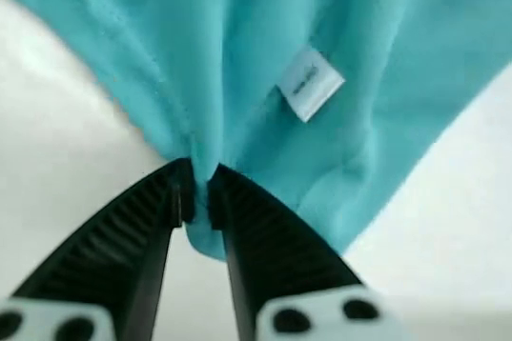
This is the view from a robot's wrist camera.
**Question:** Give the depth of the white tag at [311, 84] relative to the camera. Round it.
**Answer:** The white tag at [311, 84] sits 0.13 m from the camera.

